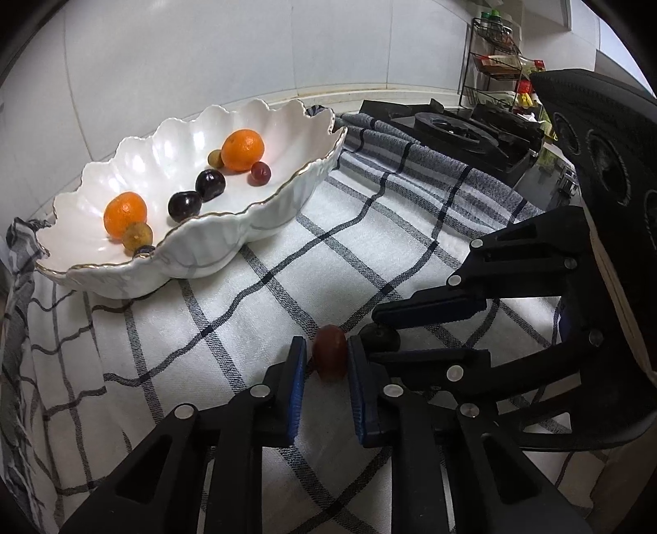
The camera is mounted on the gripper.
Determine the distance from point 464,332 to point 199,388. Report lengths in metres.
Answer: approx. 0.156 metres
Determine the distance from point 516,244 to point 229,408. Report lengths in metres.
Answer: approx. 0.141 metres
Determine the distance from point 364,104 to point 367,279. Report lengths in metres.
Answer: approx. 0.237 metres
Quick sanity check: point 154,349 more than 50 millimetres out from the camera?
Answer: yes
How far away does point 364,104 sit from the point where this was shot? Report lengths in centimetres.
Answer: approx. 25.6 centimetres
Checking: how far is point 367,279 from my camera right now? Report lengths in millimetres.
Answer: approx. 161 millimetres
